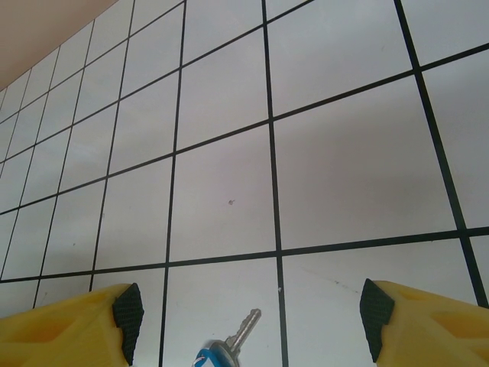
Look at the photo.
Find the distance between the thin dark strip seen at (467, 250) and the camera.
14.4 cm
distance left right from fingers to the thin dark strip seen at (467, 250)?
10.5 cm right
